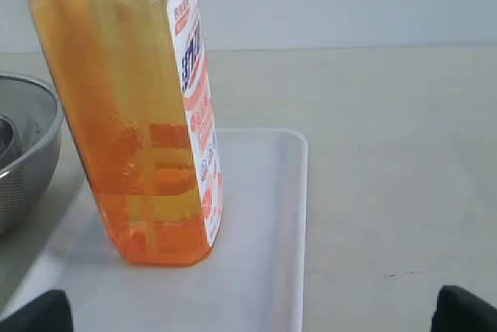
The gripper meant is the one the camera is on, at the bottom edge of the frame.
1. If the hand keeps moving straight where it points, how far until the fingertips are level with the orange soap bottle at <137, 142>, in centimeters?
18.6 cm
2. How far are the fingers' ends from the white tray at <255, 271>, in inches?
9.2 in
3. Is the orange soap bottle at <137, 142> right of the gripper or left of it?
Left
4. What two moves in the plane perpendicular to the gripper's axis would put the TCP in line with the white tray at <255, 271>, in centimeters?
Right by 0.5 cm and down by 10.7 cm
